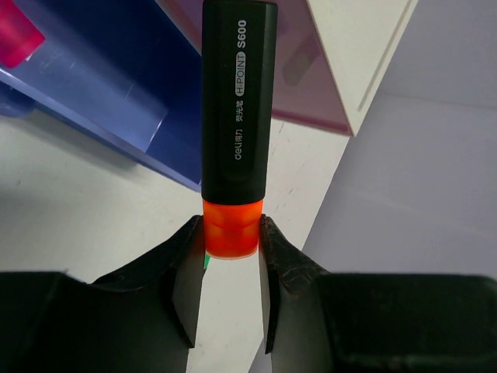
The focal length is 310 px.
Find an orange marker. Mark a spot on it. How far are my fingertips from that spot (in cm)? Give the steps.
Where the fingertips would meet: pixel (231, 223), depth ~ 14.9 cm
Orange marker: pixel (238, 27), depth ~ 9.4 cm
Ahead = object depth - fingertip depth = 9.4 - 14.9 = -5.5 cm
Right of the fingertips ~ 0.4 cm
Down from the fingertips ~ -6.7 cm
Distance = sqrt(ahead**2 + right**2 + down**2) = sqrt((-5.5)**2 + 0.4**2 + (-6.7)**2) = 8.7 cm
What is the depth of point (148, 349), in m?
0.068
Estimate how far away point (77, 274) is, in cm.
24.5
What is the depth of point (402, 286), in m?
0.033
